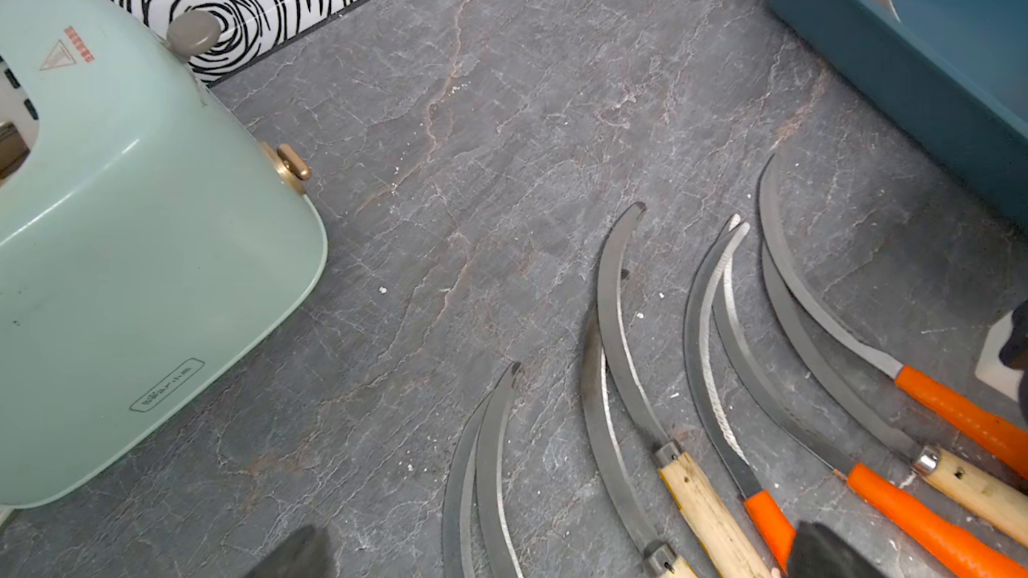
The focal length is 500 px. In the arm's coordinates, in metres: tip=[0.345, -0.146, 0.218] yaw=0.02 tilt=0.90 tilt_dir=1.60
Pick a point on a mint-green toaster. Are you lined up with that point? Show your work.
Mint-green toaster: pixel (52, 323)
Where the gripper would land if lowered vertically: (565, 516)
Offset right in the image ~ -0.215 m
Offset up in the image ~ 0.072 m
Image right, in the arm's axes = (cos(yaw), sin(yaw)) = (cos(0.02), sin(0.02)) = (1.000, 0.020)
Image up, in the arm's axes = (-sin(yaw), cos(yaw)) = (-0.020, 1.000)
Move = offset right * image right + offset up * image up = -0.215 * (1.000, 0.020) + 0.072 * (-0.020, 1.000) = (-0.216, 0.068) m
Goal = tip + move = (0.345, -0.146) + (-0.216, 0.068) = (0.129, -0.078) m
Distance to move = sqrt((-0.216)**2 + 0.068**2) = 0.226 m
Lined up (within 0.02 m)? 0.226 >= 0.02, so no
